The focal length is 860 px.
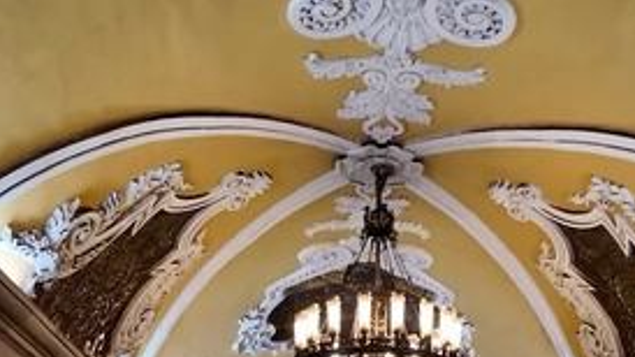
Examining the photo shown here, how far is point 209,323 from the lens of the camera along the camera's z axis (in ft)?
33.9

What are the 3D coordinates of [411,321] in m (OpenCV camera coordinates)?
(0.72, 1.09, 6.53)

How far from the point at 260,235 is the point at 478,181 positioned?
2365 mm

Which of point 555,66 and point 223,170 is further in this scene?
point 223,170

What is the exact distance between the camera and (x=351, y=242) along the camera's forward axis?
30.7ft

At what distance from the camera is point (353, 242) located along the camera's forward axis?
9358 millimetres

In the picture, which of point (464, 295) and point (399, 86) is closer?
point (399, 86)

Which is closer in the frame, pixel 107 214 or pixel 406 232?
pixel 107 214

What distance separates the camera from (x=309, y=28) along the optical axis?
550 centimetres

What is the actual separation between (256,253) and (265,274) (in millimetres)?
657

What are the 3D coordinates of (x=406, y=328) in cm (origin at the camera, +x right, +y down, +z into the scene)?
(67, 112, 641)

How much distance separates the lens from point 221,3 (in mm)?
5218

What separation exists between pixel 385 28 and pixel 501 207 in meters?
2.98

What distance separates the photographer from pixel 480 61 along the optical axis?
19.0 ft

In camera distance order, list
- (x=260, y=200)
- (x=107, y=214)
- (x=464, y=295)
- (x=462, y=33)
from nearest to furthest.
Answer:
(x=462, y=33), (x=107, y=214), (x=260, y=200), (x=464, y=295)

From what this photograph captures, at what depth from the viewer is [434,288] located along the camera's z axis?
397 inches

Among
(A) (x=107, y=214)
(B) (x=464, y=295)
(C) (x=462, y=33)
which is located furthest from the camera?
(B) (x=464, y=295)

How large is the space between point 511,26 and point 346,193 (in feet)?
10.2

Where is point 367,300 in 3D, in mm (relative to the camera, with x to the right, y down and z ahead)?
(379, 913, 6424)

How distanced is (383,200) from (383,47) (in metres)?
2.70

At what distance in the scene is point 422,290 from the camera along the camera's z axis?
1015cm

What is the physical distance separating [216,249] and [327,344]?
8.83ft

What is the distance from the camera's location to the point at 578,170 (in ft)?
22.3
